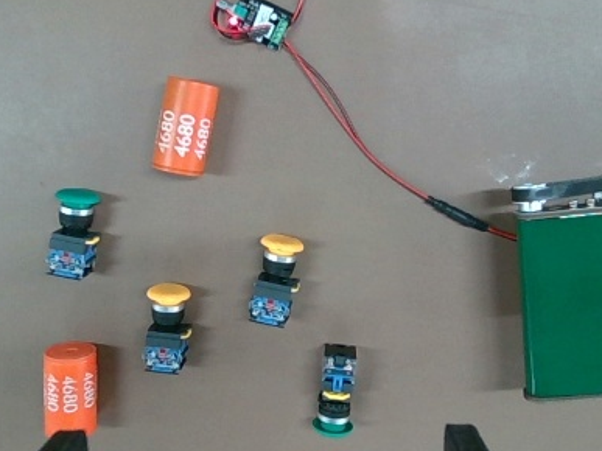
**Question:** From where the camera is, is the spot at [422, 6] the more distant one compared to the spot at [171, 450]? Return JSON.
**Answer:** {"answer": false}

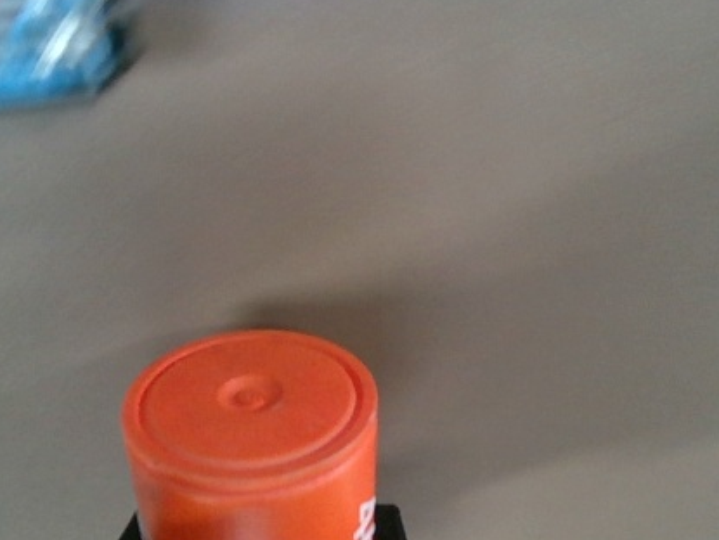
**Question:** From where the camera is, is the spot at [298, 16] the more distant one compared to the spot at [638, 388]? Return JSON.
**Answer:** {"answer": false}

